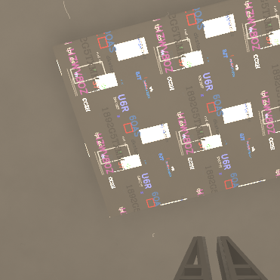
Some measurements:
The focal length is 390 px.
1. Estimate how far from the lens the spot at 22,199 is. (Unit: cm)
38.4
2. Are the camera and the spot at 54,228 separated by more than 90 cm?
No.
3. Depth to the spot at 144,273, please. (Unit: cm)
39.9
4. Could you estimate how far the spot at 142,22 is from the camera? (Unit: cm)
33.0
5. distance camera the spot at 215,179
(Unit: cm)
34.9
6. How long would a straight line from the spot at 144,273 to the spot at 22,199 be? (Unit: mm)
141
